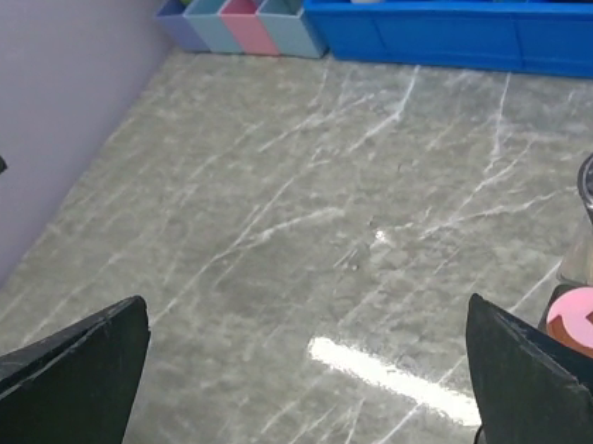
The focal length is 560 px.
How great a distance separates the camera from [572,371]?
0.294 ft

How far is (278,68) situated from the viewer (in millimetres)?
765

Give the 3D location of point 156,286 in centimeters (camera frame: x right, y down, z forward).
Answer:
(-16.1, 7.5, 64.6)

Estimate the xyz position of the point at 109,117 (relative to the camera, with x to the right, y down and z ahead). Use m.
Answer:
(-0.293, -0.164, 0.893)

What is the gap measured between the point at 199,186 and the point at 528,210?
1.307 feet

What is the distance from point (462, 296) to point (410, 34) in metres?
0.302

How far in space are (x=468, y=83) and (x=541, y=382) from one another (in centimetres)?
54.7

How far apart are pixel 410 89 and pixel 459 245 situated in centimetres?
21.9

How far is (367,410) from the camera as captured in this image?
44.8 cm

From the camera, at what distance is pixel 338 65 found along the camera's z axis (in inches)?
27.95

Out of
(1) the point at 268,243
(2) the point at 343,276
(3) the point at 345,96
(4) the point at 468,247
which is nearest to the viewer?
(4) the point at 468,247

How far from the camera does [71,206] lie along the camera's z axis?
2.691 feet

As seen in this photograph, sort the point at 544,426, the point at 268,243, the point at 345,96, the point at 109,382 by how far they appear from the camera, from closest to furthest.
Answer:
the point at 544,426
the point at 109,382
the point at 268,243
the point at 345,96

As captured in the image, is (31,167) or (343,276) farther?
(31,167)

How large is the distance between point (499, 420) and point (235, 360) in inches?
17.49

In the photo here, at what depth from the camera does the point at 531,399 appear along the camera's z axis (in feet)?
0.316

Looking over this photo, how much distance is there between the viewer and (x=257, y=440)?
0.481 meters

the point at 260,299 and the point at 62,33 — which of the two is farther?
the point at 62,33

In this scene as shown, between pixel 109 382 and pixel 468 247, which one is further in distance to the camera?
pixel 468 247

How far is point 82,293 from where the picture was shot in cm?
70.1

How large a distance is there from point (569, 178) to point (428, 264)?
5.67 inches

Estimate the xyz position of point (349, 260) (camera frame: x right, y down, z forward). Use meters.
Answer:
(0.052, 0.037, 0.538)

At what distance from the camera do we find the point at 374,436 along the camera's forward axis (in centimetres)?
43.4
